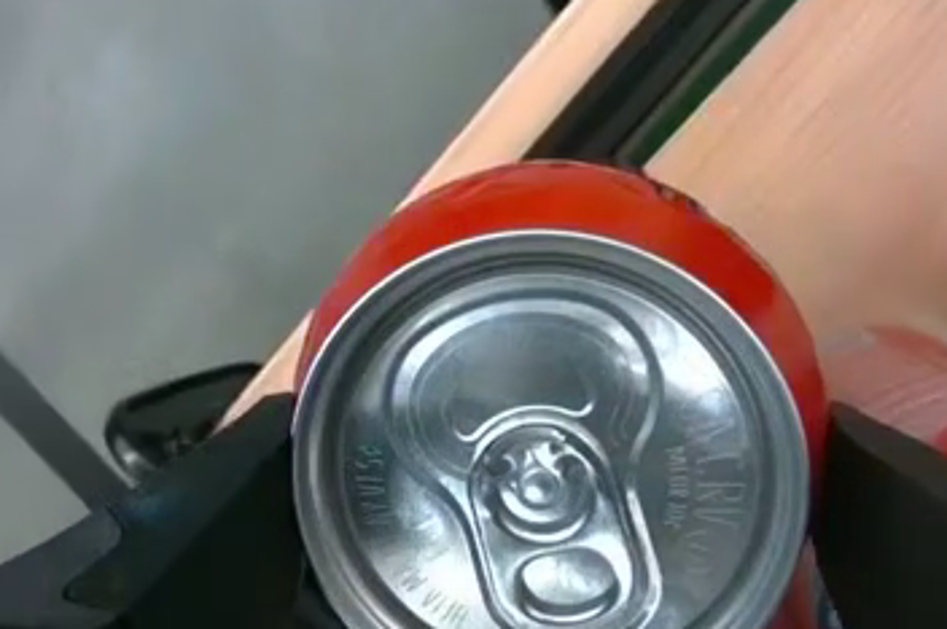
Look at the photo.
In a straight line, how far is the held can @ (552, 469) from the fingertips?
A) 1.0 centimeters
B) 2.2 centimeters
B
